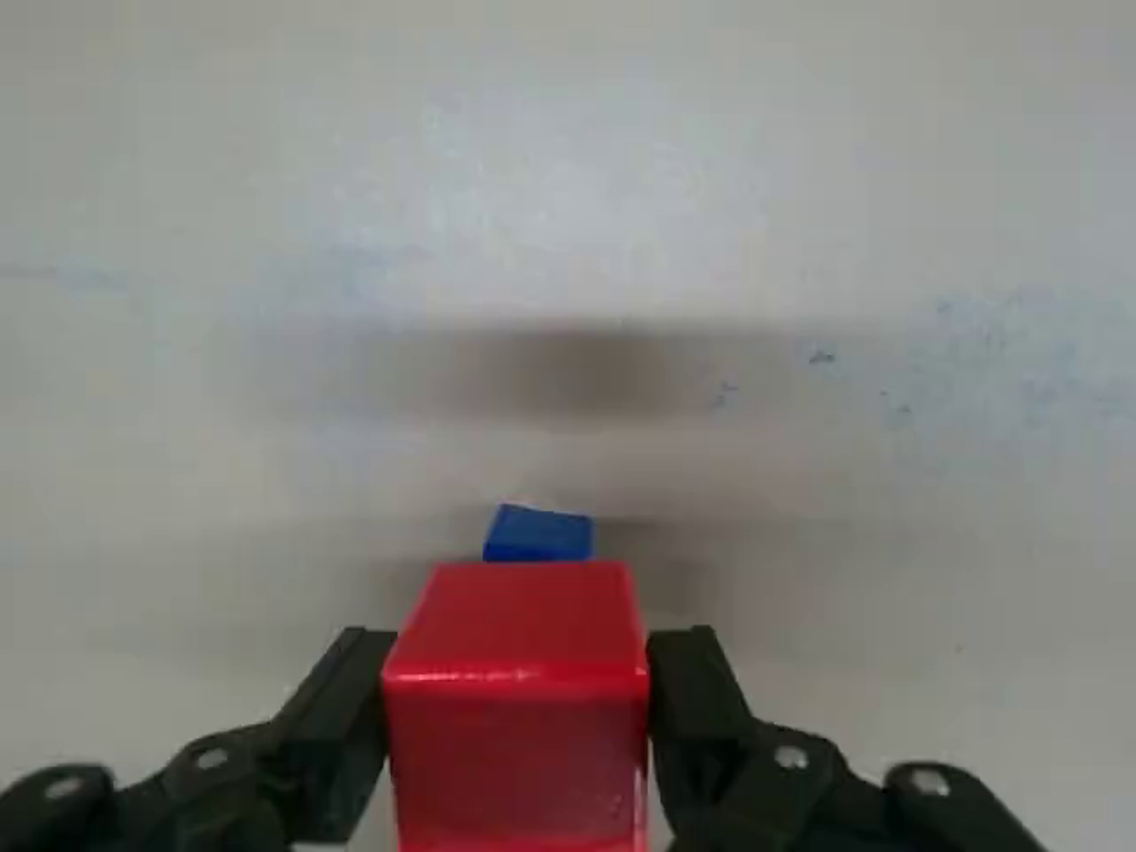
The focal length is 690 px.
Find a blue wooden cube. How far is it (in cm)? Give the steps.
Pixel: (536, 533)
Endpoints: (487, 533), (595, 533)
Apparent size = 595 - 487 = 108 px
Real size ≈ 3.3 cm
Distance from the camera = focal length × real size / apparent size = 690 × 3.3 / 108 = 21.1 cm
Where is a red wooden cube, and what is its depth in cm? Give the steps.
Pixel: (519, 717)
Endpoints: (387, 706), (646, 706)
Apparent size = 646 - 387 = 259 px
Real size ≈ 4.4 cm
Distance from the camera = focal length × real size / apparent size = 690 × 4.4 / 259 = 11.7 cm
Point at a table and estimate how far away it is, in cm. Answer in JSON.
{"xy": [568, 213], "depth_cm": 20.5}
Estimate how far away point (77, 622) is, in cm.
23.3
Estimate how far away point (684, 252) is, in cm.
20.7
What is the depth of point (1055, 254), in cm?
20.6
